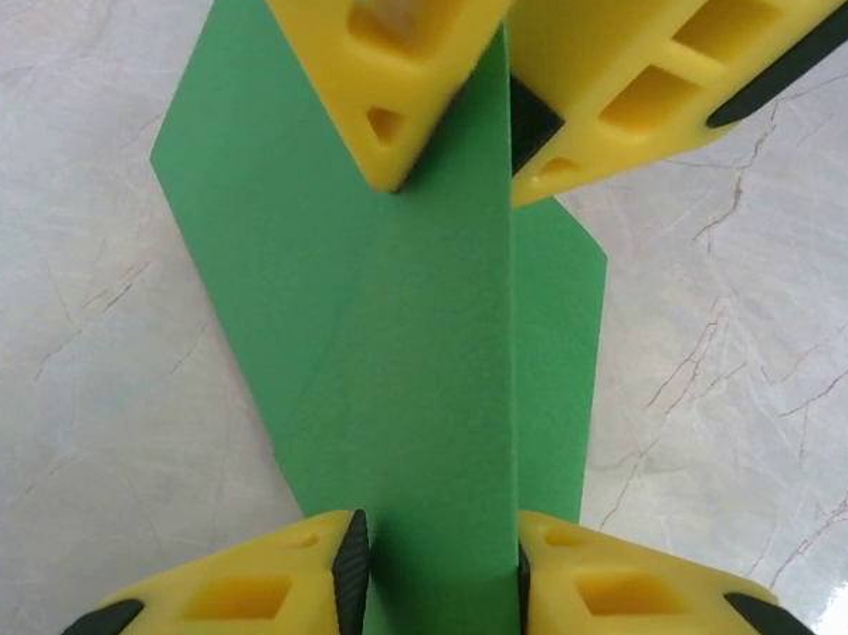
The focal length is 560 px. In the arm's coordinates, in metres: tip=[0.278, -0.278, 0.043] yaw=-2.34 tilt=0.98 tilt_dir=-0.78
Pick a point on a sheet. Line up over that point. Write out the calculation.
Sheet: at (392, 343)
Where the gripper would land: (430, 541)
Offset right in the image ≈ -0.007 m
Offset up in the image ≈ 0.028 m
Image right, in the arm's axes = (cos(yaw), sin(yaw)) = (cos(-2.34), sin(-2.34)) = (-0.696, -0.718)
Image up, in the arm's axes = (-sin(yaw), cos(yaw)) = (0.718, -0.696)
Move = offset right * image right + offset up * image up = -0.007 * (-0.696, -0.718) + 0.028 * (0.718, -0.696) = (0.025, -0.014) m
Goal = tip + move = (0.278, -0.278) + (0.025, -0.014) = (0.303, -0.292) m
Length of the move = sqrt(0.025^2 + (-0.014)^2) = 0.029 m
Lined up already (within 0.02 m)? 0.029 >= 0.02, so no
